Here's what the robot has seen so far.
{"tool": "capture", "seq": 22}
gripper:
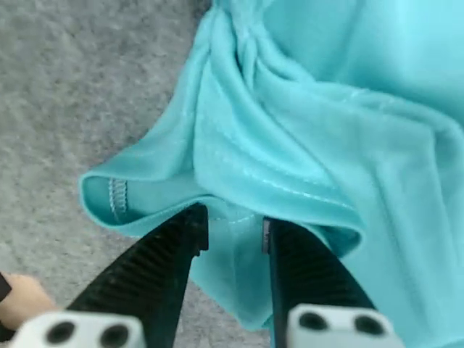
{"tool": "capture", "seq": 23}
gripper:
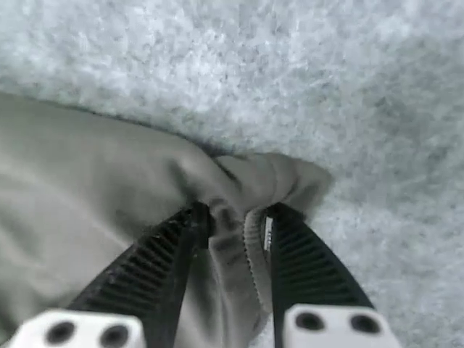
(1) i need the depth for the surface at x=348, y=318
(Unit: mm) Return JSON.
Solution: {"result_mm": 75}
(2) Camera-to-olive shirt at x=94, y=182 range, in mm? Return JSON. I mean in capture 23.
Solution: {"result_mm": 115}
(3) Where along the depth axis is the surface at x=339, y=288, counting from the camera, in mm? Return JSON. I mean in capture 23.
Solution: {"result_mm": 87}
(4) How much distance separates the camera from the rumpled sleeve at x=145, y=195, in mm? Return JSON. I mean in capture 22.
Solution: {"result_mm": 123}
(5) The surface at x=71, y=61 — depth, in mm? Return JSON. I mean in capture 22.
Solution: {"result_mm": 103}
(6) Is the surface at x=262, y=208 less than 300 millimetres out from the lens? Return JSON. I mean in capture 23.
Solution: {"result": true}
